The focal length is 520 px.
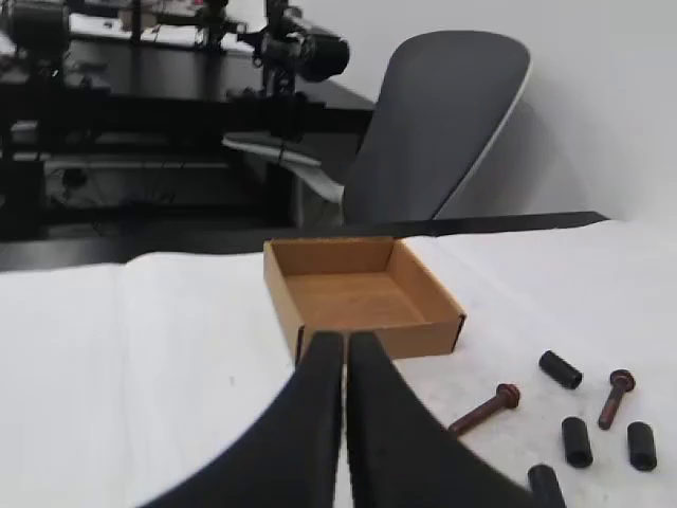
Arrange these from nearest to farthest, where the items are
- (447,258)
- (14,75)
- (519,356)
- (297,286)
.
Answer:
1. (519,356)
2. (297,286)
3. (447,258)
4. (14,75)

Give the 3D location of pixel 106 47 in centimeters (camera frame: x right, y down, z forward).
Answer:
(-76.9, -60.8, 173.9)

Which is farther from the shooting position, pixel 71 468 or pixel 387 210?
pixel 387 210

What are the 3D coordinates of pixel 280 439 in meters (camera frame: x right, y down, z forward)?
(-0.008, 0.029, 0.074)

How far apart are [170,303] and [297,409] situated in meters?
0.420

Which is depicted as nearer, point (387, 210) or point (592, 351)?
point (592, 351)

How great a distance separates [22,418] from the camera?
0.338 metres

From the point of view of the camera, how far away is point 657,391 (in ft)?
1.501

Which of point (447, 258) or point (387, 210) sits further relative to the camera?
point (387, 210)

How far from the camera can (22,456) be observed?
12.35 inches

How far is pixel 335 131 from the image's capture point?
4.756 ft

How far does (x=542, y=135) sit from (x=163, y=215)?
154.3 cm

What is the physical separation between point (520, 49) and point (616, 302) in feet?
1.638

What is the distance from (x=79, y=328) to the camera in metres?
0.427

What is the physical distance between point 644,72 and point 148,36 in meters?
1.747

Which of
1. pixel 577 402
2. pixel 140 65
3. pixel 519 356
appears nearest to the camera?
pixel 577 402

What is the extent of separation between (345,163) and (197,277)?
3.428 ft

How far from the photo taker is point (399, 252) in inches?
22.22

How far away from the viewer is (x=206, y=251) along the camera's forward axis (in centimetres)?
57.8

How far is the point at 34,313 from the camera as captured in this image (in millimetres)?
436

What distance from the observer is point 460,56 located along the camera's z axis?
103.3 centimetres

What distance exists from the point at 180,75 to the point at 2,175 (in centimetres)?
60.8

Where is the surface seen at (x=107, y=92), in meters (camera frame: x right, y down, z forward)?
(-0.516, -0.308, 1.170)
